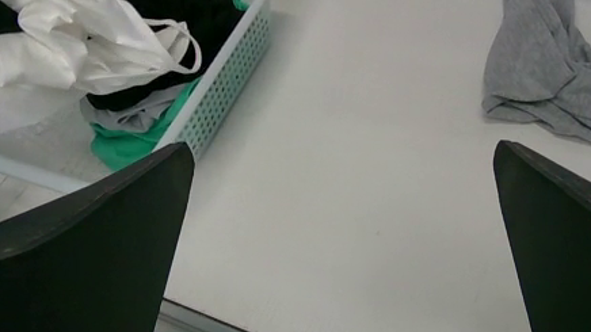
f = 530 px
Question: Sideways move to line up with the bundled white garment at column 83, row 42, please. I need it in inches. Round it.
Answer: Left 10 in

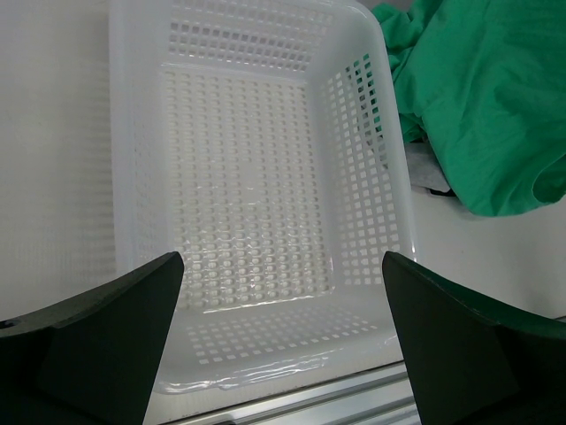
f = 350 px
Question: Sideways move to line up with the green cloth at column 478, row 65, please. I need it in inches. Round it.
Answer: Right 10 in

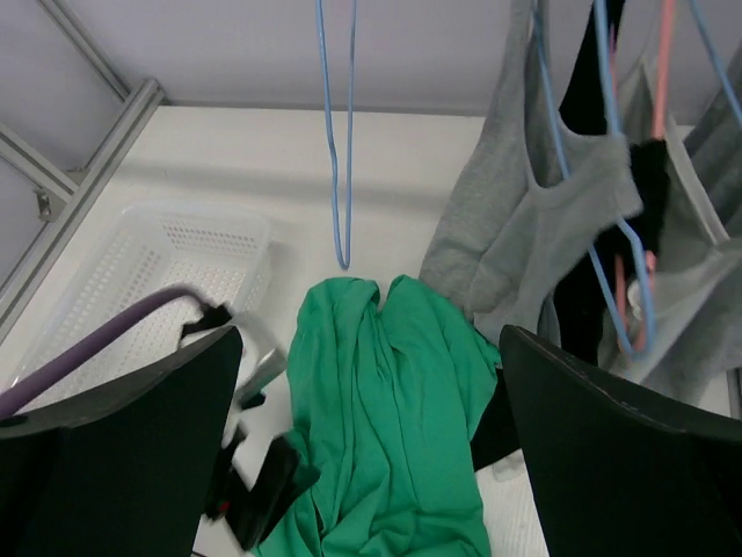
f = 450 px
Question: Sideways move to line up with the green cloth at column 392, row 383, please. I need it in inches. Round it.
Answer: Right 1 in

